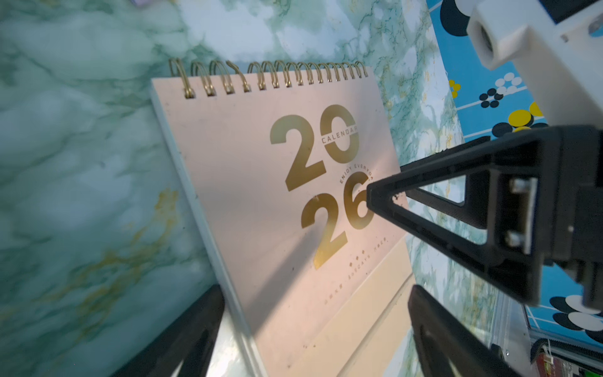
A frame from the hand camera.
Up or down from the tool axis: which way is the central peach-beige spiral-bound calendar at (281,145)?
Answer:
Move up.
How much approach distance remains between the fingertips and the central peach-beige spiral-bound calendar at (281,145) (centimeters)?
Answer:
About 4.8 centimeters along the axis.
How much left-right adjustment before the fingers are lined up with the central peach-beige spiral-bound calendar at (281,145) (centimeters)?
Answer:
Roughly 1.6 centimeters left.
